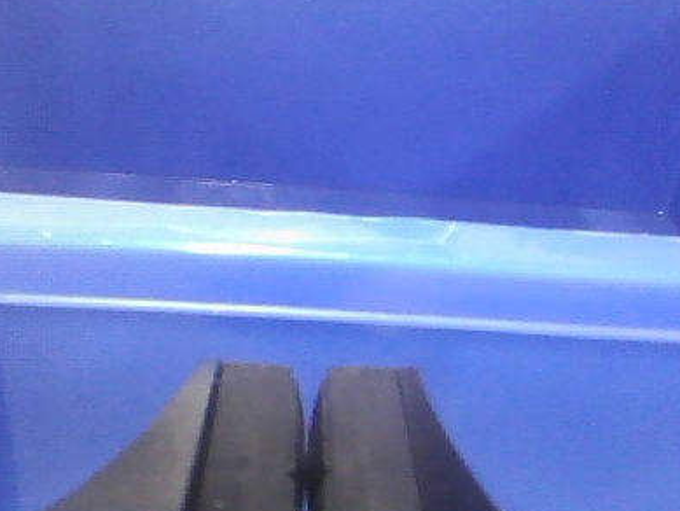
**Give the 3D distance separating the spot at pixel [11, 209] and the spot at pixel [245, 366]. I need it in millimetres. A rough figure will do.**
68 mm

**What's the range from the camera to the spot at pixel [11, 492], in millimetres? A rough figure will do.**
206 mm

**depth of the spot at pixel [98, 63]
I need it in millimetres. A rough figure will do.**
464 mm

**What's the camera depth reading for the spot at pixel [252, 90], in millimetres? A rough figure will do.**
480 mm

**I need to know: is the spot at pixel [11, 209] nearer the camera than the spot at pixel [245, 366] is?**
No

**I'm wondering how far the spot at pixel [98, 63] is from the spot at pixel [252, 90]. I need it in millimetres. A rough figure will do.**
86 mm

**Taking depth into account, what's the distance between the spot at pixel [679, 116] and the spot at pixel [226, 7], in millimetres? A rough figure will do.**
265 mm

